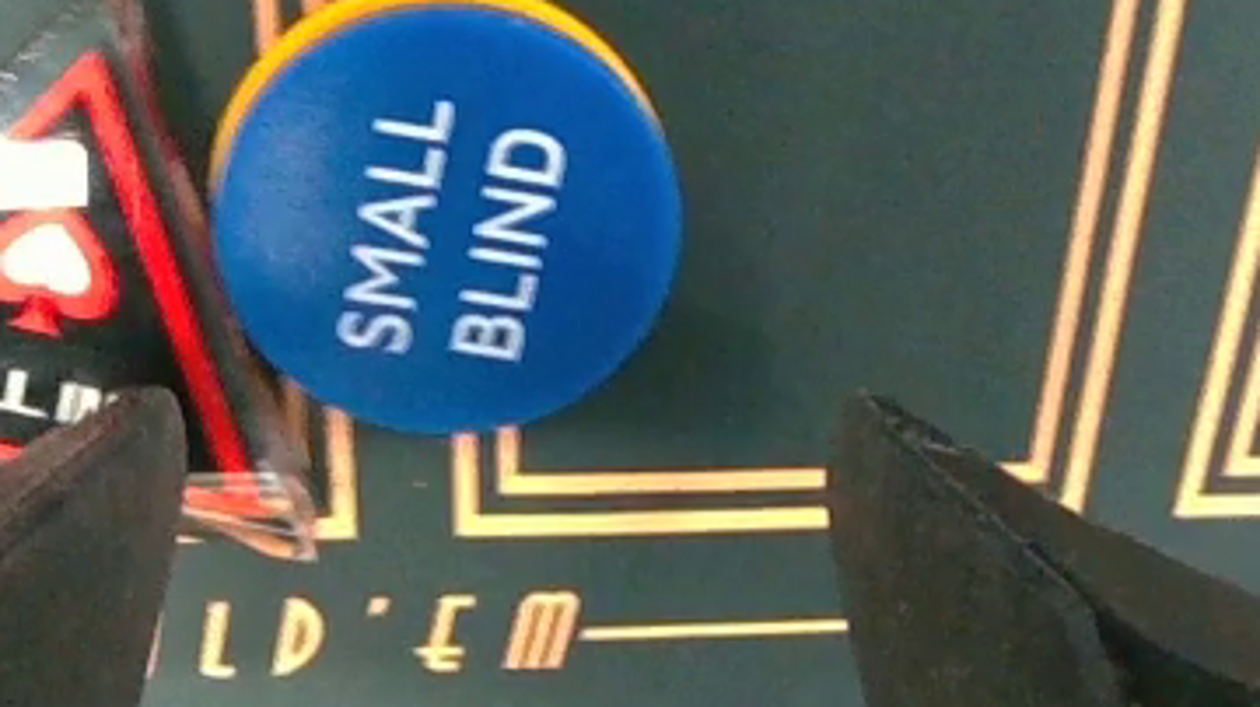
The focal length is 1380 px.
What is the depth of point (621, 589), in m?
0.176
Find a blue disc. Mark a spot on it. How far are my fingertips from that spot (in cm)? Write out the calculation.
Where the fingertips would meet: pixel (504, 417), depth ≈ 14.9 cm
Blue disc: pixel (449, 187), depth ≈ 14.3 cm
Ahead = object depth - fingertip depth = 14.3 - 14.9 = -0.6 cm
Right of the fingertips ≈ -0.6 cm
Down from the fingertips ≈ -2.5 cm
Distance = √(ahead² + right² + down²) = √((-0.6)² + (-0.6)² + (-2.5)²) = 2.6 cm
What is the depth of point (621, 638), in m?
0.179
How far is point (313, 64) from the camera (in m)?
0.138
